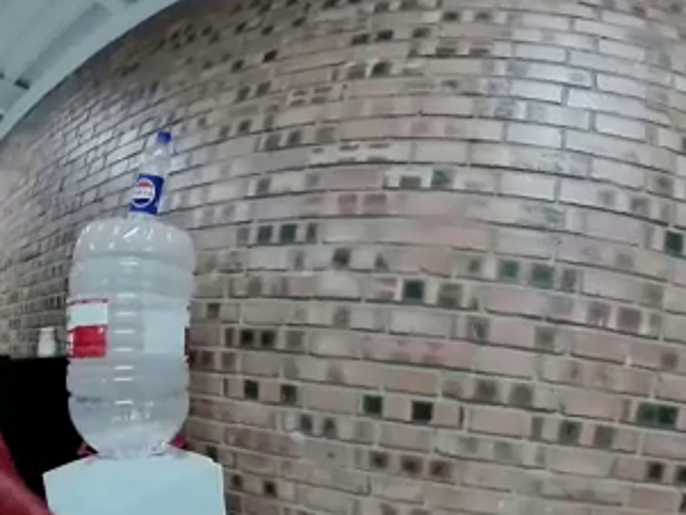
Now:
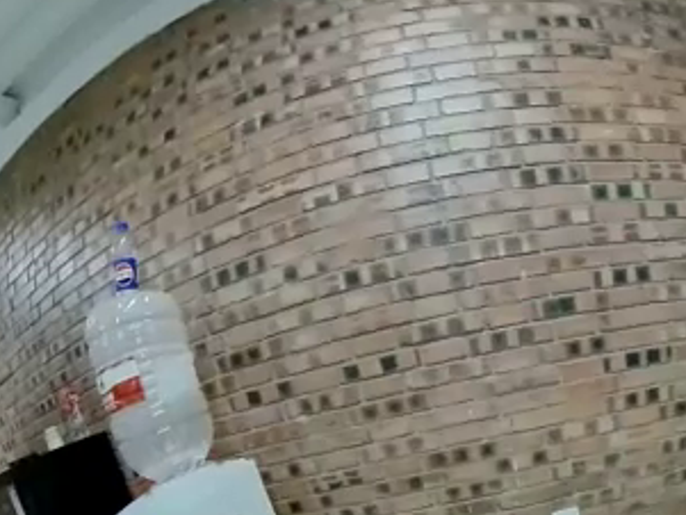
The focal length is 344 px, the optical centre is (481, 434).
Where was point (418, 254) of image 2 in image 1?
[506, 288]
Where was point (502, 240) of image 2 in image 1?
[618, 308]
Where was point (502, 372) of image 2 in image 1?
[559, 471]
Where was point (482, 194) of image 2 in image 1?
[610, 242]
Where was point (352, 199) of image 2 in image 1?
[447, 192]
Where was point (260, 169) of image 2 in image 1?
[351, 123]
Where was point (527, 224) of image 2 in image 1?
[654, 299]
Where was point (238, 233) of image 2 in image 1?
[298, 189]
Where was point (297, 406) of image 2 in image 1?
[296, 419]
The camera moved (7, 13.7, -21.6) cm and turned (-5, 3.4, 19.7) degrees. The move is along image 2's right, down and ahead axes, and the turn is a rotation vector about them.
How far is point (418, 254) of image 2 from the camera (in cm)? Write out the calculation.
Match in image 1: (506, 288)
Lens distortion: too large to triangulate
Depth ≈ 83.6 cm
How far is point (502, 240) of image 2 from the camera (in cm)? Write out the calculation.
Match in image 1: (618, 308)
Lens distortion: too large to triangulate
Depth ≈ 84.1 cm
